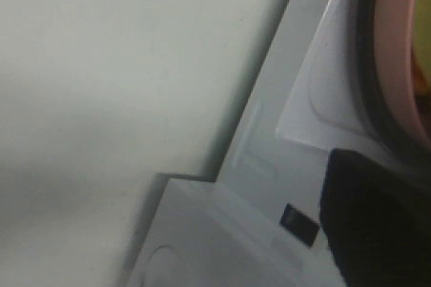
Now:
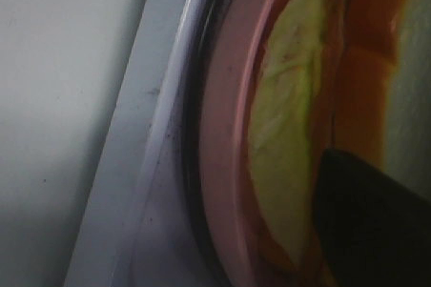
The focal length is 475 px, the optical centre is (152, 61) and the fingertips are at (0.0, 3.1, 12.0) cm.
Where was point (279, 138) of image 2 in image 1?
out of view
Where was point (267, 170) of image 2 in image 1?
[422, 12]
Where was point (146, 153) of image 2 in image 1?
out of view
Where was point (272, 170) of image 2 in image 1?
[425, 13]
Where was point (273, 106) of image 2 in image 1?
out of view
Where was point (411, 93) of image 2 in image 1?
out of view
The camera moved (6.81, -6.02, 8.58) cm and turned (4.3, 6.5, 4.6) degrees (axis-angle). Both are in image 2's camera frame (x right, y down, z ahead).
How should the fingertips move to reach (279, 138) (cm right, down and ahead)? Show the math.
In image 1: out of view, so can't triangulate
Depth ≈ 19.3 cm
Right of the camera = (x − centre x) × depth ÷ focal length = (279 − 152) × 19.3 ÷ 475 = 5.2 cm
Down from the camera = (y − centre y) × depth ÷ focal length = (138 − 61) × 19.3 ÷ 475 = 3.1 cm
Offset = (right, down, depth) − fingertips = (5.2, 3.1, 19.3) − (0.0, 3.1, 12.0) = (5.2, 0.0, 7.3) cm
Would closing now pinch that exact spot? no
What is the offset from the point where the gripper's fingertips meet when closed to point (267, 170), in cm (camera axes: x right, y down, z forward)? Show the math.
In image 1: (422, 12)
Lens distortion: small
Corrected for the turn = (422, 12) rotated by (-4.3, -6.5, -4.6) degrees = (350, 31)
Shift in y = 31 − 170 = -139 px
Pixels from centre = 31 − 61 = -30 px
Depth = (focal length × move down − pixels from centre × move ahead) ÷ shift = (475 × (-6.02) − (-30) × 8.58) ÷ (-139) = (-2859.5 − (-257.4)) ÷ (-139) = -2602.1 ÷ (-139) = 18.7 cm
Right of the camera = (x − centre x) × depth ÷ focal length = (267 − 152) × 18.7 ÷ 475 = 4.5 cm
Down from the camera = (y − centre y) × depth ÷ focal length = (170 − 61) × 18.7 ÷ 475 = 4.3 cm
Offset = (right, down, depth) − fingertips = (4.5, 4.3, 18.7) − (0.0, 3.1, 12.0) = (4.5, 1.2, 6.7) cm
Would closing now pinch that exact spot? no
